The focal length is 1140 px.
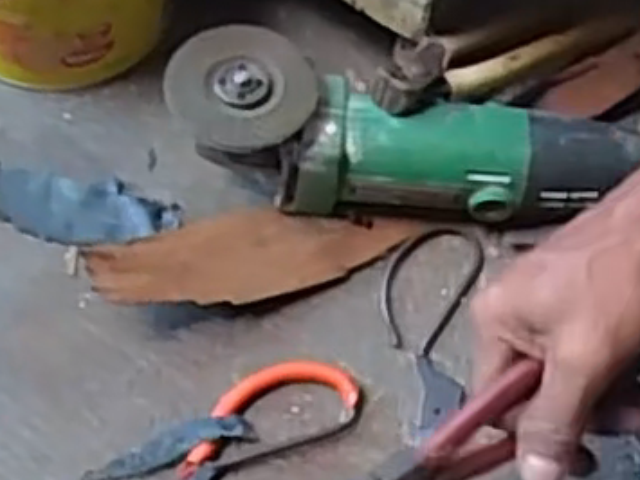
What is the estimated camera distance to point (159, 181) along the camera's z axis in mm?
667

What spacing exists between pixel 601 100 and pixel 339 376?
0.240 meters

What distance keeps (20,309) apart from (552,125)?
0.313 meters

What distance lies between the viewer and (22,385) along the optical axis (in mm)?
606

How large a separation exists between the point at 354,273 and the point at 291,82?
0.116 meters

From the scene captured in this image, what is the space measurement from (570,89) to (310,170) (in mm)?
182

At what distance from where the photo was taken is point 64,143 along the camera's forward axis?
67.7 centimetres

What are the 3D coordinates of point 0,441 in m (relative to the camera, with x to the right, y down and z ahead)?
(-0.167, 0.106, 0.589)

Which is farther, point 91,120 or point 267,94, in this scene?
point 91,120

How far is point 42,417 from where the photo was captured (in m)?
0.597

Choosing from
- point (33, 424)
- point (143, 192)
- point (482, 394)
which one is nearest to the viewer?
point (482, 394)

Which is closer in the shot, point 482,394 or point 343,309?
point 482,394

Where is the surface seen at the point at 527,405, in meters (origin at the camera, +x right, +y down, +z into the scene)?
(0.089, 0.071, 0.498)

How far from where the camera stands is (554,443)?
0.494m

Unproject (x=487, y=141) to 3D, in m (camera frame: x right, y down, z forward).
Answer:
(0.091, -0.054, 0.627)

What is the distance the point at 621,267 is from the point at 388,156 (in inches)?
6.84

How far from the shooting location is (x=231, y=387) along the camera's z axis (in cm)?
60.5

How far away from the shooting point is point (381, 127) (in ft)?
2.045

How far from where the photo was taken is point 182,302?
0.605 m

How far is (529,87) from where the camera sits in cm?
70.3

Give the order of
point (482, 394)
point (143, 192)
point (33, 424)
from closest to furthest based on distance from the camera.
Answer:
point (482, 394), point (33, 424), point (143, 192)

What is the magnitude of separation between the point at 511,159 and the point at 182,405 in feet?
0.728
